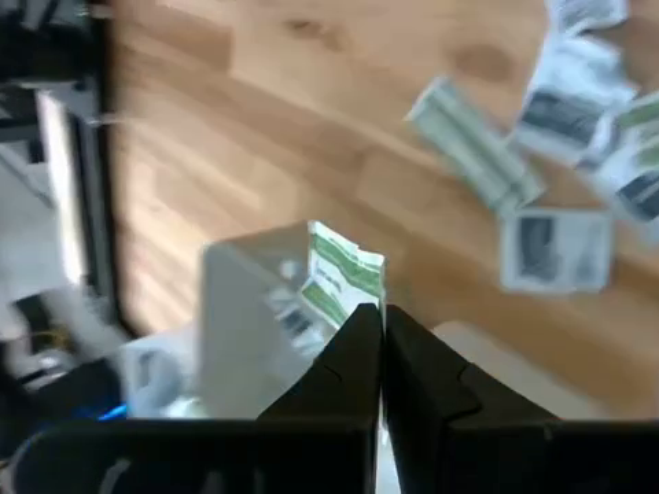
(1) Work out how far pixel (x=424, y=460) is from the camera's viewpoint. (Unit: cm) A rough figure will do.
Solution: roughly 7 cm
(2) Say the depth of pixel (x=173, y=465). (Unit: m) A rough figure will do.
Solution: roughly 0.03 m
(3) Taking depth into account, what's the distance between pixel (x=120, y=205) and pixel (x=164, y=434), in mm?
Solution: roughly 584 mm
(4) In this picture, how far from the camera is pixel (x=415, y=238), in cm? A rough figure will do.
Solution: roughly 29 cm
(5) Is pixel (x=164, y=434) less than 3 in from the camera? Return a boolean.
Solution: true
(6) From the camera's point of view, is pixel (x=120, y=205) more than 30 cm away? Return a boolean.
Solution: true
